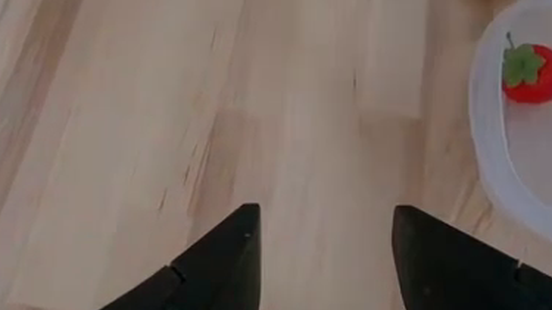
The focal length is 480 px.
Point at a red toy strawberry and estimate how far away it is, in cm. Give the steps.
Position in the image: (535, 69)
Edge pixels: (527, 101), (538, 46)
Apparent size = √((538 - 527)² + (101 - 46)²) = 56 px
True size ≈ 3.6 cm
Depth = focal length · true size / apparent size = 480 · 3.6 / 56 = 30.9 cm
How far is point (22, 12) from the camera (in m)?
0.33
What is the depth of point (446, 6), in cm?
36.2
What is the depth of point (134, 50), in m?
0.33
